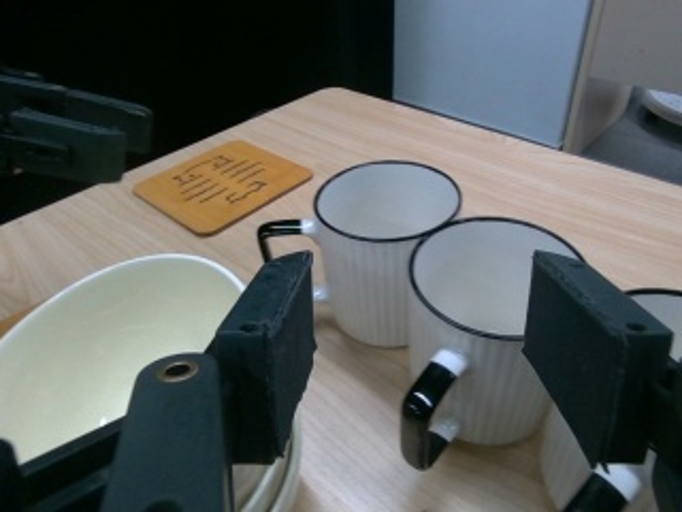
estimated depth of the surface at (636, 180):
43.3 centimeters.
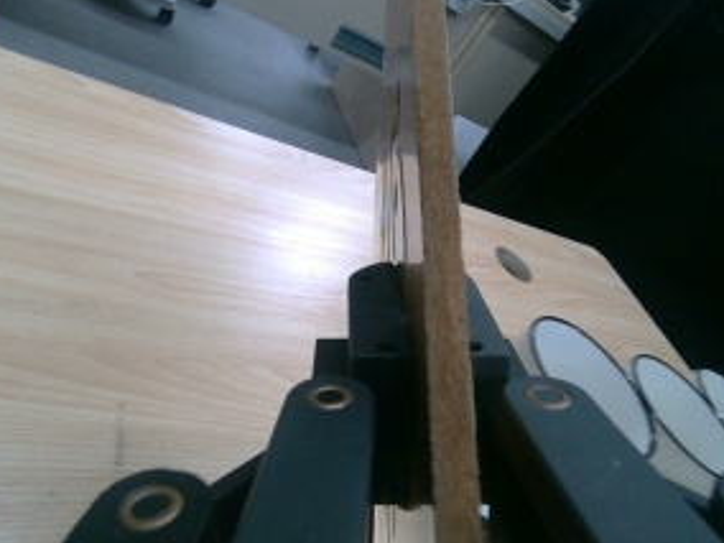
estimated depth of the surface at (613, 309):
65.7 centimeters.
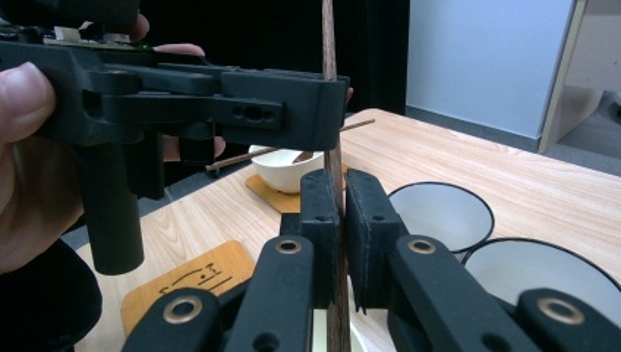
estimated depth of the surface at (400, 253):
6.8 centimeters.
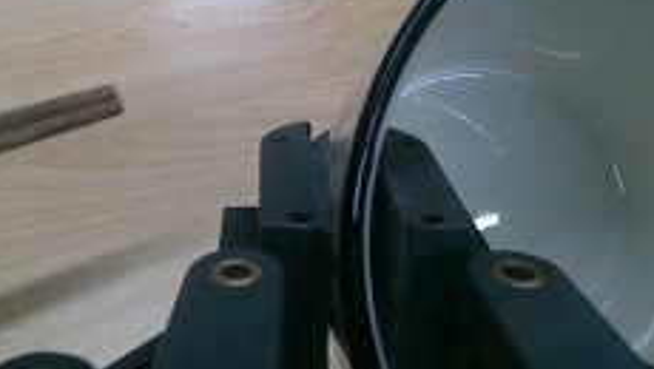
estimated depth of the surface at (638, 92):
15.7 centimeters.
